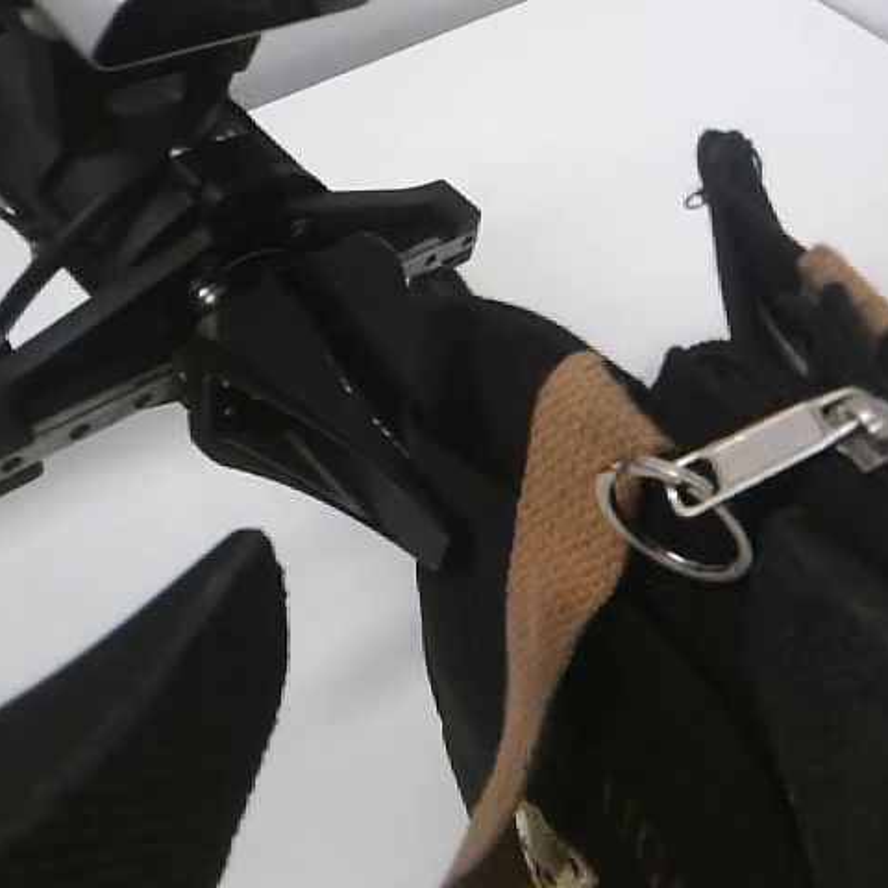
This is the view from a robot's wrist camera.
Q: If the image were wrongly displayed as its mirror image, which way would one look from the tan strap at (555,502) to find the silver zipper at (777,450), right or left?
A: left
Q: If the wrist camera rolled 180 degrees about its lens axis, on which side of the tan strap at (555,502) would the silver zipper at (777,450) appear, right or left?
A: left
